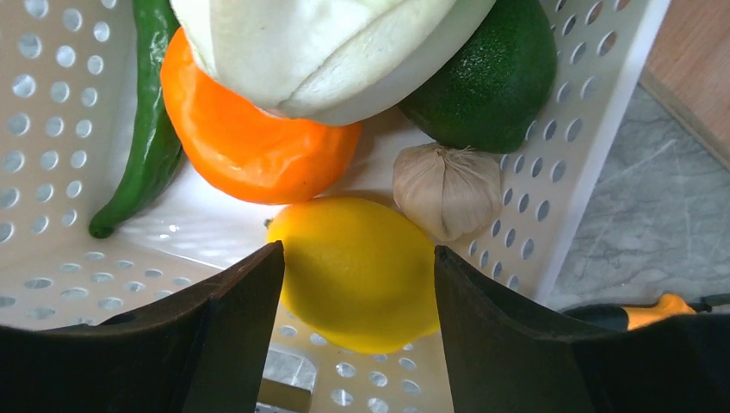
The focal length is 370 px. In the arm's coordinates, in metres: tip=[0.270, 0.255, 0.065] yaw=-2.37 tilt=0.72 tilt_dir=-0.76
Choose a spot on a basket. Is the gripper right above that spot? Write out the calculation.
Basket: pixel (77, 279)
Spot straight below the gripper: (357, 251)
Error right in the picture ~ -0.124 m
Error up in the picture ~ -0.016 m
Picture right, in the arm's axes = (cos(yaw), sin(yaw)) = (cos(-2.37), sin(-2.37)) = (-0.717, -0.697)
Picture up, in the arm's axes = (-sin(yaw), cos(yaw)) = (0.697, -0.717)
Move = error right * picture right + error up * picture up = -0.124 * (-0.717, -0.697) + (-0.016) * (0.697, -0.717) = (0.078, 0.098) m
Target = tip + move = (0.270, 0.255) + (0.078, 0.098) = (0.348, 0.353) m
Distance to move = sqrt(0.078**2 + 0.098**2) = 0.125 m
Lined up (within 0.02 m)? 0.125 >= 0.02, so no
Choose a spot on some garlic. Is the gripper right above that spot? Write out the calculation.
Garlic: pixel (447, 180)
Spot straight below the gripper: (357, 251)
Error right in the picture ~ 0.036 m
Error up in the picture ~ 0.027 m
Picture right, in the arm's axes = (cos(yaw), sin(yaw)) = (cos(-2.37), sin(-2.37)) = (-0.717, -0.697)
Picture up, in the arm's axes = (-sin(yaw), cos(yaw)) = (0.697, -0.717)
Move = error right * picture right + error up * picture up = 0.036 * (-0.717, -0.697) + 0.027 * (0.697, -0.717) = (-0.007, -0.044) m
Target = tip + move = (0.270, 0.255) + (-0.007, -0.044) = (0.263, 0.211) m
Distance to move = sqrt((-0.007)**2 + (-0.044)**2) = 0.045 m
Lined up (within 0.02 m)? 0.045 >= 0.02, so no
